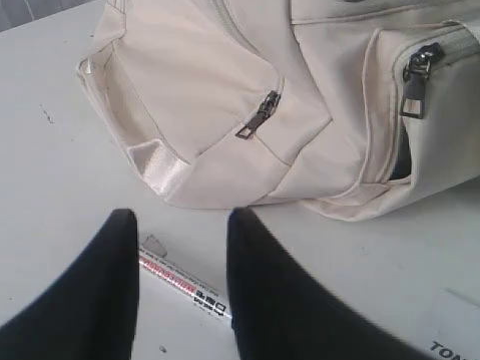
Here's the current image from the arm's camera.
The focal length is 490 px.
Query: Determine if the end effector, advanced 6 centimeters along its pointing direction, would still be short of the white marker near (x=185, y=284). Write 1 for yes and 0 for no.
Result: 1
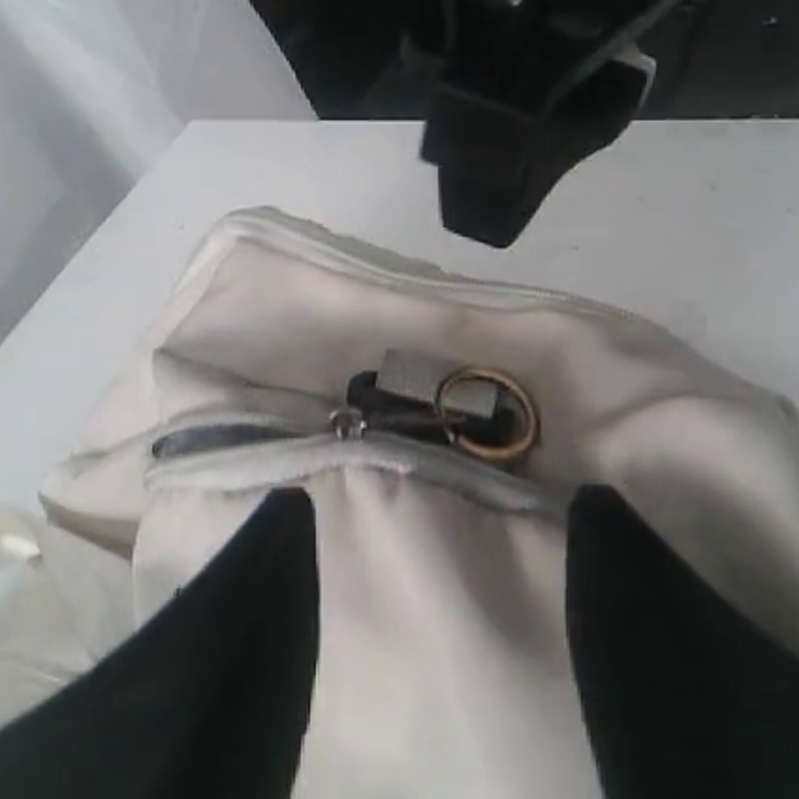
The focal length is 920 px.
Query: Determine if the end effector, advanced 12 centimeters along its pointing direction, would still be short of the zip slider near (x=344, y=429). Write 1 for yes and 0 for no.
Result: 0
